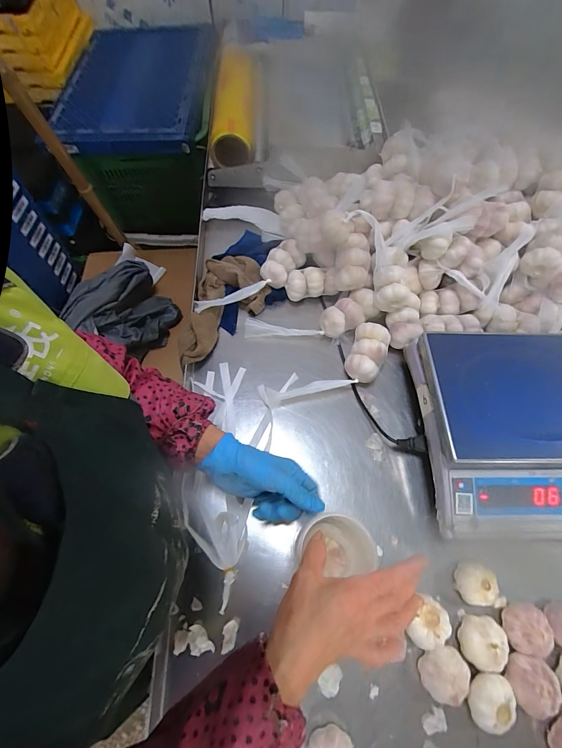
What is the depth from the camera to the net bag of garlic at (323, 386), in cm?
58.1
